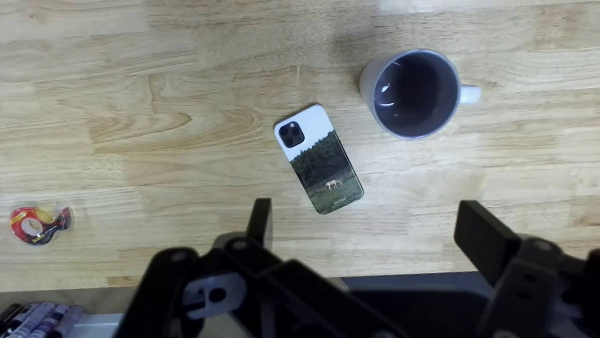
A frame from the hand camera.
Does the tape dispenser stretch wider than 3 centimeters? Yes or no?
Answer:
yes
To pick up the phone, how wide is it across?
Answer:
about 7.5 centimeters
Give me the longest visible dimension of the tape dispenser.
Answer:
about 9.0 centimeters
